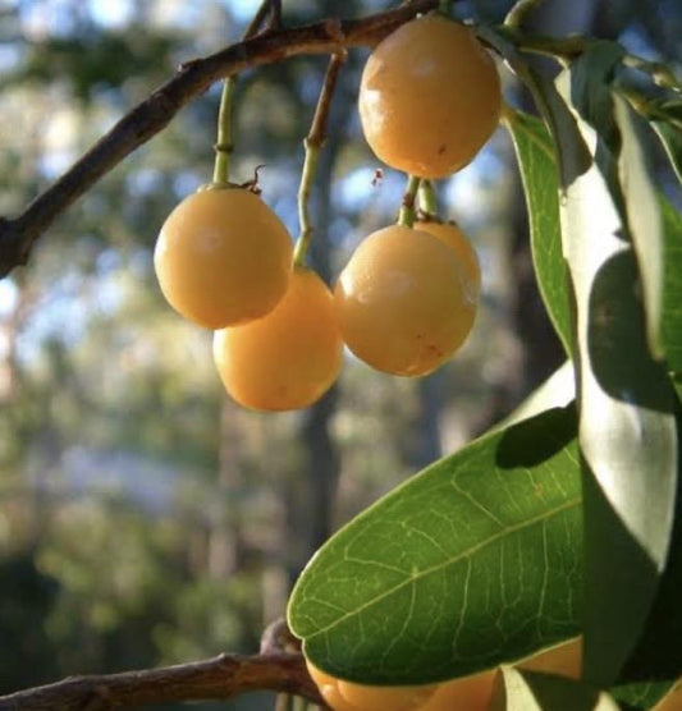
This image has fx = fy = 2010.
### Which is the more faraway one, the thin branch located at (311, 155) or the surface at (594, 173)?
The thin branch located at (311, 155) is deeper.

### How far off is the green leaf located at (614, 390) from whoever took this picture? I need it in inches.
It's 7.5 in away.

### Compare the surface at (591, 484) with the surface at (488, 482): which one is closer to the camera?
Closer: the surface at (591, 484)

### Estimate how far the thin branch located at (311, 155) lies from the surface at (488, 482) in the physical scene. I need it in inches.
About 2.2 in apart.

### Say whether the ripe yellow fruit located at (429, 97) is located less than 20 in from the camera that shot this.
Yes

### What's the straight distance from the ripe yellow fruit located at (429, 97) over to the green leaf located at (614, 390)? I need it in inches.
Straight line: 2.1 in.

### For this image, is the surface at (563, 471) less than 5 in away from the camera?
No

